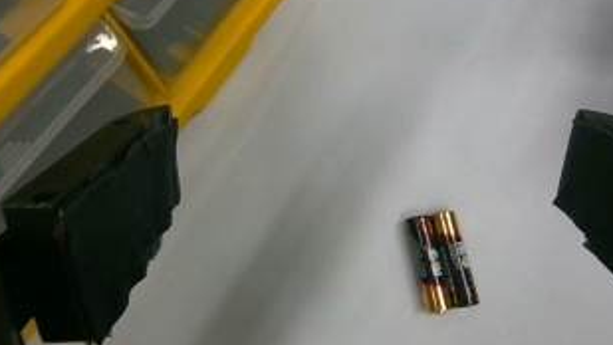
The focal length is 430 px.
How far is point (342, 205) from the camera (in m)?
0.247
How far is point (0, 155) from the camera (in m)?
0.149
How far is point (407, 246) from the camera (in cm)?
23.9
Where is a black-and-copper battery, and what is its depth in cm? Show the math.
Position in the image: (417, 225)
Edge pixels: (418, 216), (440, 313)
Span in pixels = √((440 − 418)² + (313 − 216)²) = 99 px
Real span ≈ 4.9 cm
Depth = focal length × real span / span in pixels = 430 × 4.9 / 99 = 21.3 cm
